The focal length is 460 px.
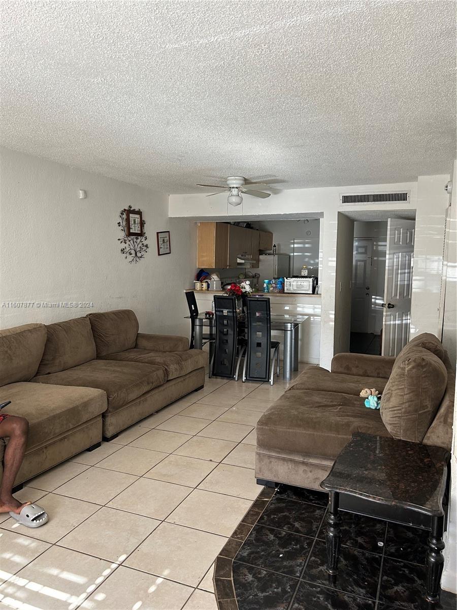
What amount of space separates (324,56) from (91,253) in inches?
144

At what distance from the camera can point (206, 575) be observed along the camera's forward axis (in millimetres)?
2186

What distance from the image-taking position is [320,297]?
675 centimetres

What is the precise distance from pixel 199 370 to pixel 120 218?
6.86 feet

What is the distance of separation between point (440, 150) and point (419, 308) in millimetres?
1934

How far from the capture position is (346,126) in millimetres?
3412

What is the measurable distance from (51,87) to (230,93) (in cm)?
105

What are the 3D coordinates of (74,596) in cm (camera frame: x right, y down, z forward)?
(-68, 127, 203)

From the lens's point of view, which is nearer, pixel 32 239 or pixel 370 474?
pixel 370 474

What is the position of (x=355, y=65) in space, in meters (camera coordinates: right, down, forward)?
(0.65, -1.22, 2.37)

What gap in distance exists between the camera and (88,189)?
5.14 meters

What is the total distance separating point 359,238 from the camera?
32.2 ft

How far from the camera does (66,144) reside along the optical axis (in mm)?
3980

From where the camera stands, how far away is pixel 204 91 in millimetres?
2738

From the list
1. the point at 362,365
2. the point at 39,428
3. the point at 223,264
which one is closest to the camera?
the point at 39,428

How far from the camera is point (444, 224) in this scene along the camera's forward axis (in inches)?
201

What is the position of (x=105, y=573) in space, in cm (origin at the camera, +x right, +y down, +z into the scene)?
(-58, 126, 219)

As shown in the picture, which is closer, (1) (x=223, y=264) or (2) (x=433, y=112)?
(2) (x=433, y=112)

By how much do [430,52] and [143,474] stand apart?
3.01 metres

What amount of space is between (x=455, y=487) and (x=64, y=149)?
3923mm

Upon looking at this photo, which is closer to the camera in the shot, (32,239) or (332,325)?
(32,239)

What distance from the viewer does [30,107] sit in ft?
10.0

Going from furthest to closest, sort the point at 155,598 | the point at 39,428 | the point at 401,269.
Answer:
the point at 401,269 → the point at 39,428 → the point at 155,598
